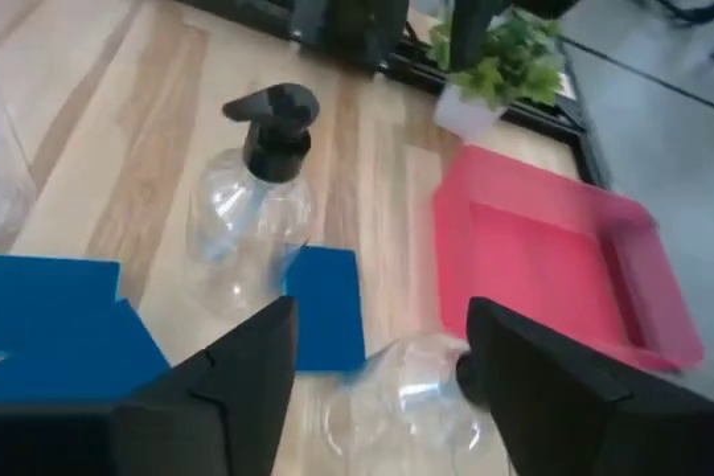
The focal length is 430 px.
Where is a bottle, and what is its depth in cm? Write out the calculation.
Position in the image: (250, 198)
Edge pixels: (192, 195), (310, 203)
Apparent span = √((310 - 192)² + (203 - 195)²) = 118 px
Physical span ≈ 6.9 cm
Distance from the camera = focal length × physical span / apparent span = 430 × 6.9 / 118 = 25.1 cm
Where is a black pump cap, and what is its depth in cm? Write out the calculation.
Position in the image: (279, 110)
Edge pixels: (263, 90), (298, 171)
Apparent span = √((298 - 263)² + (171 - 90)²) = 88 px
Physical span ≈ 4.2 cm
Distance from the camera = focal length × physical span / apparent span = 430 × 4.2 / 88 = 20.5 cm
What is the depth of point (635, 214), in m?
0.497
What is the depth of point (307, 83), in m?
0.493
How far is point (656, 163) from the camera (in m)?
2.460
